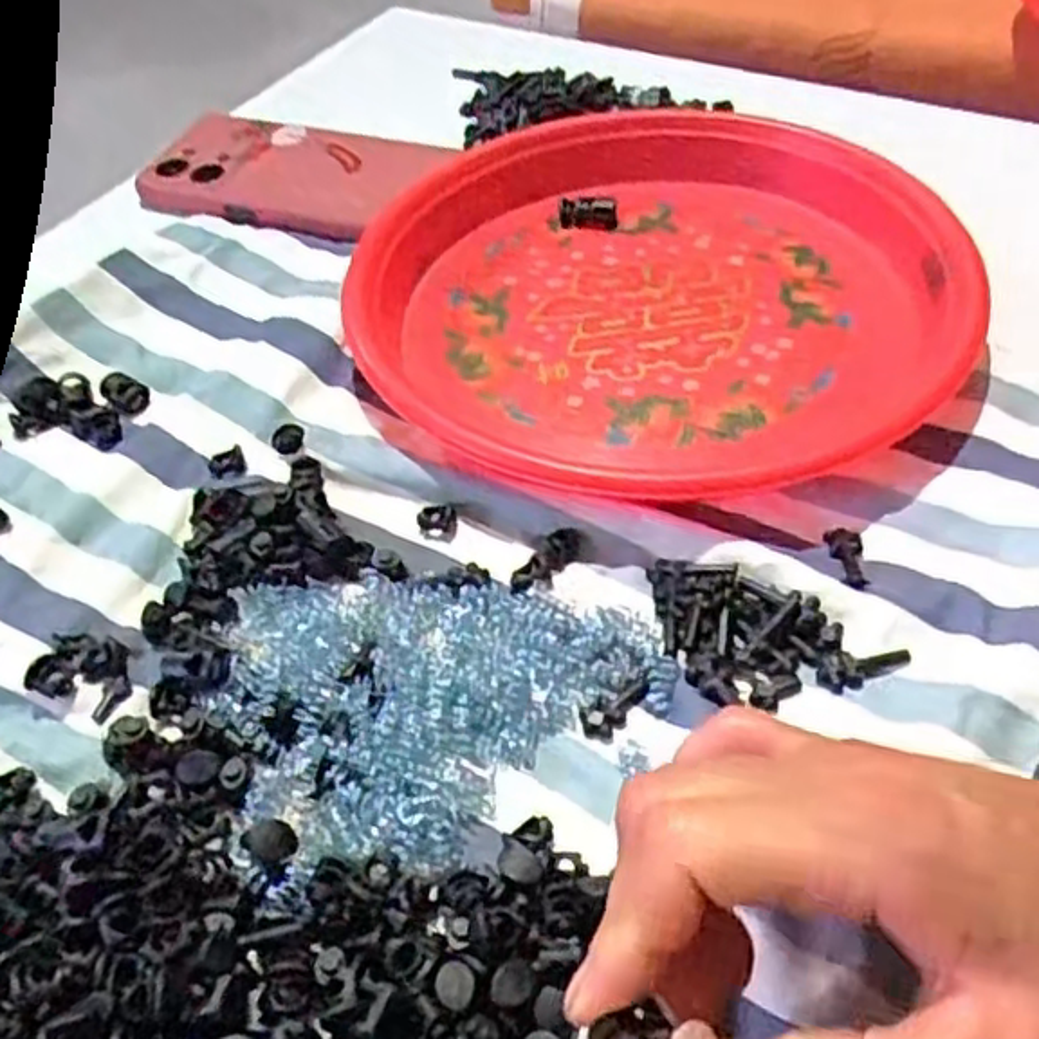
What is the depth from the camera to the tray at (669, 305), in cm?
44.0
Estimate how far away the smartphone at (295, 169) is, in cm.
54.3
